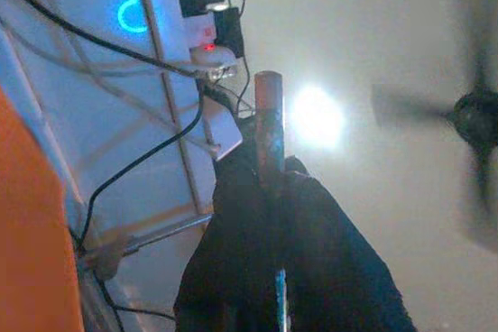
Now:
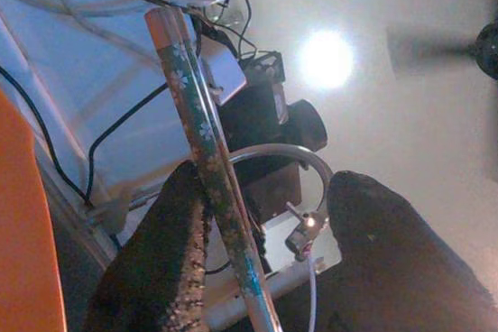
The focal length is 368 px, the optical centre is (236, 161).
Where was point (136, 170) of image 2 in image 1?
[131, 217]
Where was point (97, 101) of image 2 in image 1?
[102, 150]
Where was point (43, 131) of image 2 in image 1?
hidden
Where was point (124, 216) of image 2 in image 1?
[116, 262]
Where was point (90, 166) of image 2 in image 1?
[89, 211]
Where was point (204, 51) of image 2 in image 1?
[205, 111]
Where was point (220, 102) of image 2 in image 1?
[217, 158]
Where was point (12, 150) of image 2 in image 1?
[44, 205]
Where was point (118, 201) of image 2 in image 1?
[111, 247]
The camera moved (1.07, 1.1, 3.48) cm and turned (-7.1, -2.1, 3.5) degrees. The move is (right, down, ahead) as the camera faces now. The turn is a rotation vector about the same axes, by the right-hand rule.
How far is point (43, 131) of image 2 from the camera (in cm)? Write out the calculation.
Same point in image 1: hidden, so can't triangulate
Depth ≈ 47.6 cm
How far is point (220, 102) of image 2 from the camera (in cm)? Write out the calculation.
Same point in image 1: (217, 158)
Lens distortion: small
Without the rotation = (217, 158) rotated by (7.1, 2.1, -3.5) degrees = (229, 113)
Disparity in y = 113 − 102 = 11 px
Pixels from centre = 113 − 161 = -48 px
Depth = (focal length × move down − pixels from centre × move ahead) / disparity = (368 × 1.1 − (-48) × 3.48) / 11 = (404.8 − (-167.04)) / 11 = 571.84 / 11 = 52.0 cm
